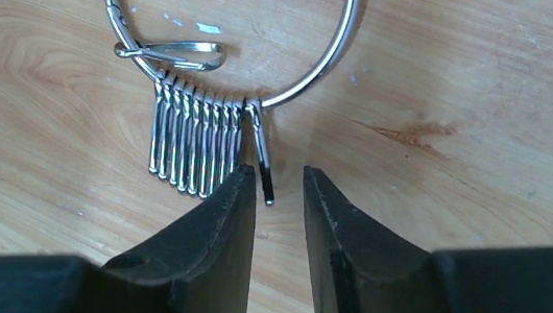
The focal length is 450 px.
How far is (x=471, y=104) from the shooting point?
128mm

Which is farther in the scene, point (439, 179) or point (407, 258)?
point (439, 179)

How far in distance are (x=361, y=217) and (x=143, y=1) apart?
100mm

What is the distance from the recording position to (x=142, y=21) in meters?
0.15

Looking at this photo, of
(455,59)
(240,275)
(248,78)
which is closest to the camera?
(240,275)

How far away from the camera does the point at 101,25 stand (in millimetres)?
152

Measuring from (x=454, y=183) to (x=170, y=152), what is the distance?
0.10 metres

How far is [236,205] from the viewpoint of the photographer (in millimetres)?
108

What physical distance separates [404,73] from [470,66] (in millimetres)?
18

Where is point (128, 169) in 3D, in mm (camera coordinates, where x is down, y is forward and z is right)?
(5, 173, -56)

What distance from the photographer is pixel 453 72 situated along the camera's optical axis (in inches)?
4.96

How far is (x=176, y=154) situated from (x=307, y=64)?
0.06 metres

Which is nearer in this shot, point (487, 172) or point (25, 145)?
point (487, 172)

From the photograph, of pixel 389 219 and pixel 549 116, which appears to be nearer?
pixel 549 116

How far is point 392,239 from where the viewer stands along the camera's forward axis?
8.6 cm

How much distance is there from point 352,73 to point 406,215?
0.05 meters

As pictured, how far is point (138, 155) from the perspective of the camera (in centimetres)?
16.9

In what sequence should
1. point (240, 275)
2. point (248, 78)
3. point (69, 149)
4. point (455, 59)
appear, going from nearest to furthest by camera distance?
point (240, 275), point (455, 59), point (248, 78), point (69, 149)

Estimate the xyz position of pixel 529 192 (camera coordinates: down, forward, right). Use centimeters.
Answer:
(1.1, 13.4, 7.6)

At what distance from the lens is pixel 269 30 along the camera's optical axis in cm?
13.6

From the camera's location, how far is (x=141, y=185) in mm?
175

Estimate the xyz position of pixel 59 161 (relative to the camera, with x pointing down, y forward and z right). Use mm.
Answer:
(2, 182, -87)

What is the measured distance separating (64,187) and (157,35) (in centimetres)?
8.1
